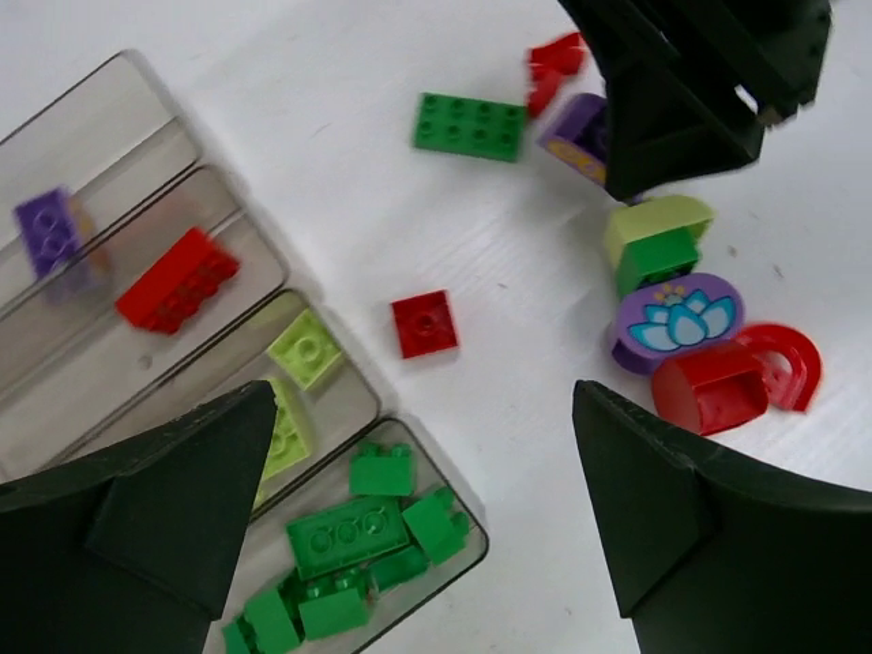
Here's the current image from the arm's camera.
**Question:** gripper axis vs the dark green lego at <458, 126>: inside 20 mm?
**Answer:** No

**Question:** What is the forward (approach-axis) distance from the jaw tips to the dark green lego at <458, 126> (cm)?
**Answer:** 20.6 cm

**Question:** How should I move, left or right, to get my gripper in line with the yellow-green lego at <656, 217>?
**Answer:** Right

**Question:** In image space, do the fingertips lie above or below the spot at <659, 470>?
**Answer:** Above

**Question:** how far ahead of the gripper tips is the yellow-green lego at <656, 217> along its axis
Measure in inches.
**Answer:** 5.1 in

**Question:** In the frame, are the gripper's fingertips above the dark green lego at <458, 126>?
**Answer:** No

